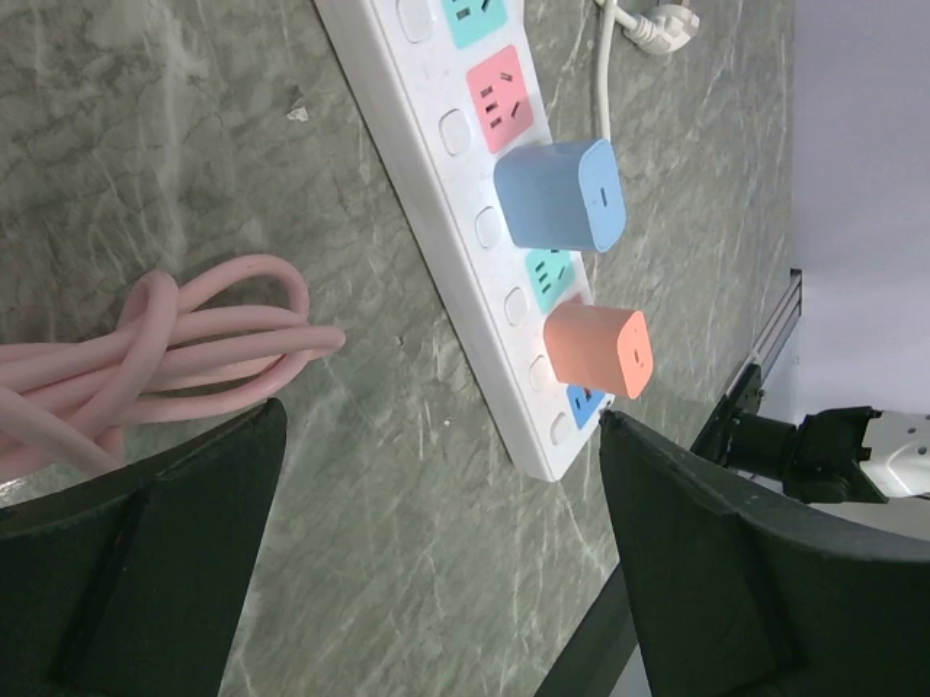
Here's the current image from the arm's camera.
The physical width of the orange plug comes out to 5.3 centimetres.
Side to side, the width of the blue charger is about 5.0 centimetres.
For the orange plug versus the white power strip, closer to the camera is the white power strip.
